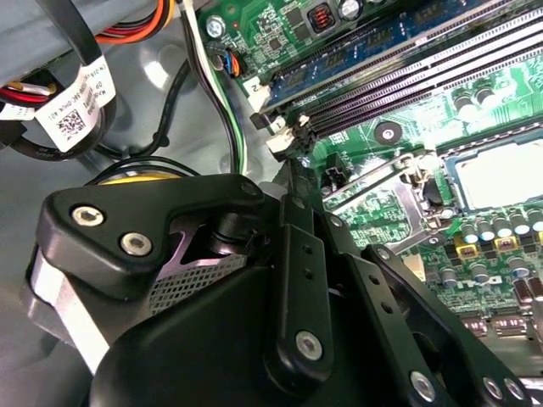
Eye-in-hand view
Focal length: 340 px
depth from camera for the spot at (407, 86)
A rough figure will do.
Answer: 13 cm
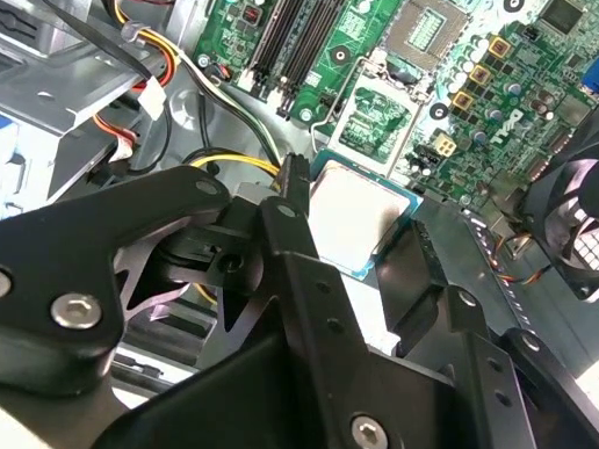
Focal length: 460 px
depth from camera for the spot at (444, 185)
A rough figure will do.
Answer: 33 cm
